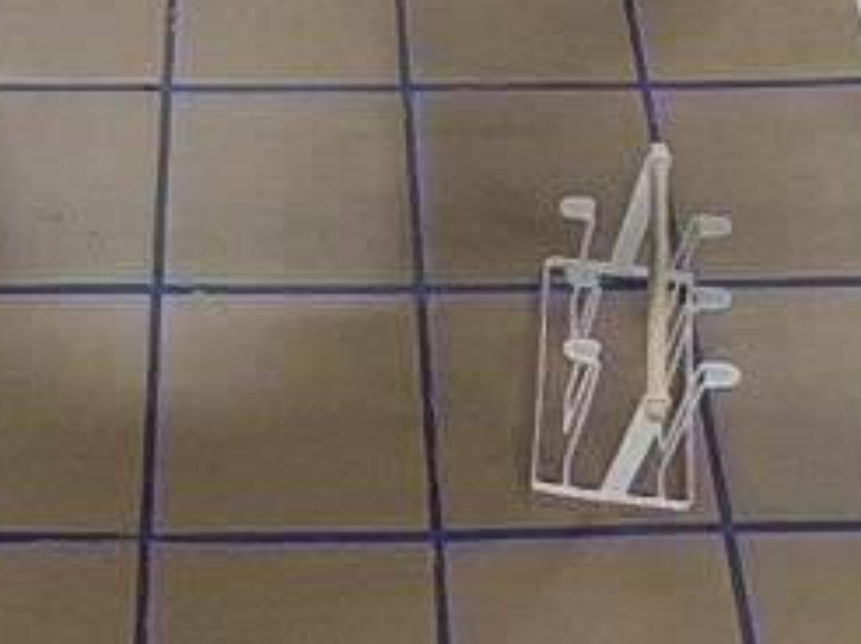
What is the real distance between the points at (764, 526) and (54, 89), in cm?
78.4
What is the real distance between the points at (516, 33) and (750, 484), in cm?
53.0
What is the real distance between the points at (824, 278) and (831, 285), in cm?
0.9
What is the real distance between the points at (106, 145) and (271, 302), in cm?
24.2
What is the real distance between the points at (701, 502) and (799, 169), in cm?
37.3
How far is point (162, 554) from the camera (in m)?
1.054
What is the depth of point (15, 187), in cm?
123.8
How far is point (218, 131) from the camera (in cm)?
126.9
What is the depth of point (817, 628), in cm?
102.1
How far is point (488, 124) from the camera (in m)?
1.271
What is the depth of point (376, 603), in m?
1.034
